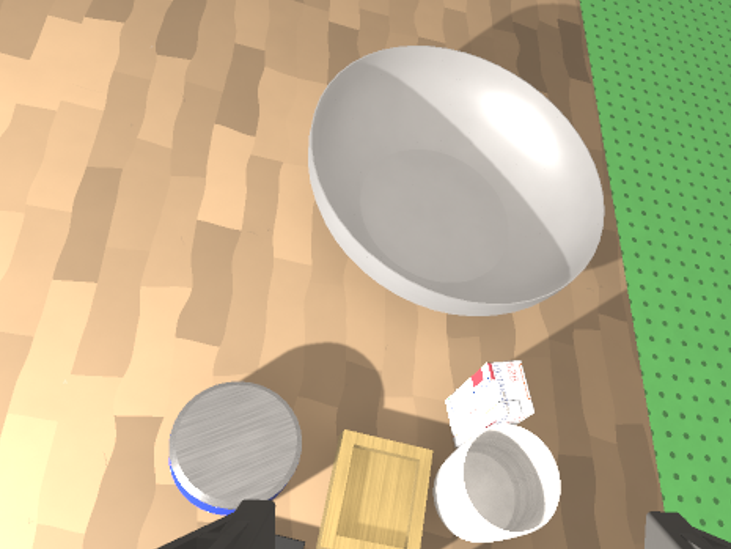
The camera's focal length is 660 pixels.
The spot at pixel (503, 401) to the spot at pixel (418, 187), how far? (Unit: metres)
0.24
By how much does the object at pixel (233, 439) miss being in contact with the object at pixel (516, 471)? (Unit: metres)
0.10
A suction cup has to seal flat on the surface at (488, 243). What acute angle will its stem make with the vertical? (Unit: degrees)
0
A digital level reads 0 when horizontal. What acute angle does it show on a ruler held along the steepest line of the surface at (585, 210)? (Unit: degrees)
75
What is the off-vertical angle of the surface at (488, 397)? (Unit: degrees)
2
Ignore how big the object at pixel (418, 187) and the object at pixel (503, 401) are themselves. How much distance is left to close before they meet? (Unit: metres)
0.05
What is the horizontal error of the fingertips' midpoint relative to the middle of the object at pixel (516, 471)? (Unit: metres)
0.17
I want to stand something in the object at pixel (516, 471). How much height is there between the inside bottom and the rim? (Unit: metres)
0.06
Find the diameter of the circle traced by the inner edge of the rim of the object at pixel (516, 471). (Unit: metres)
0.07
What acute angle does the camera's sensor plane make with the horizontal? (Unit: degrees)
32
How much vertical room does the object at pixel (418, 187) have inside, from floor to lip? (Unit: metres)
0.07
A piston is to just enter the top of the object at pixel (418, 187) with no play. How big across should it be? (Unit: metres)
0.26
